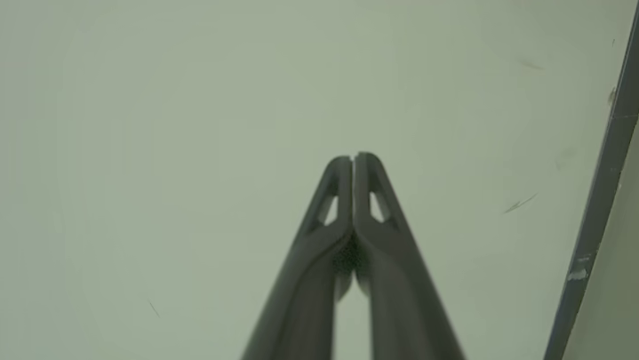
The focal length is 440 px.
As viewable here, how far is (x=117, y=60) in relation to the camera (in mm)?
497

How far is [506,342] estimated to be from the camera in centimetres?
96.6

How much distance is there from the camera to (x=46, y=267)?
654 mm

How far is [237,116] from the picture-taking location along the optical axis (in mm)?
572

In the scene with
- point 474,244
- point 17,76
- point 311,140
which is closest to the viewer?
point 17,76

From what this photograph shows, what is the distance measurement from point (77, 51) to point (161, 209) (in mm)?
234

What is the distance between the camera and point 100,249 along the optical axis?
648 mm

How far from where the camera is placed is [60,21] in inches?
18.19

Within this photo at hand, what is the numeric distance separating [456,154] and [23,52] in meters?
0.57

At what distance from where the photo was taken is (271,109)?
0.57 metres

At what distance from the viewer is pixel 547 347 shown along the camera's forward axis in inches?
38.97

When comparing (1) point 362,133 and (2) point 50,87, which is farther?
(1) point 362,133

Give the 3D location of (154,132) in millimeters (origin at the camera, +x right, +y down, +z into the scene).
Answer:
(-205, -60, 551)

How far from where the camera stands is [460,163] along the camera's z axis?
0.66 metres

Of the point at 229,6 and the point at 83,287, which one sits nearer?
the point at 229,6

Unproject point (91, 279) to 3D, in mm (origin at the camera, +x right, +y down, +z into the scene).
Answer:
(-343, 149, 680)

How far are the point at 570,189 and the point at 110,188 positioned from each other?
0.71 m

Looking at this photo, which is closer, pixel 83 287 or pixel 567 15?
pixel 567 15

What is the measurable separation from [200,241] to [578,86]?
23.28 inches

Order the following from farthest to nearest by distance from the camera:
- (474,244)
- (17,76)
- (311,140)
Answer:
1. (474,244)
2. (311,140)
3. (17,76)

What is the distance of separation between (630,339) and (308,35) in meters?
0.72

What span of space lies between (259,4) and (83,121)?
0.832 ft

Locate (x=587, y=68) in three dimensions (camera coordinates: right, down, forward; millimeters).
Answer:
(373, -156, 585)
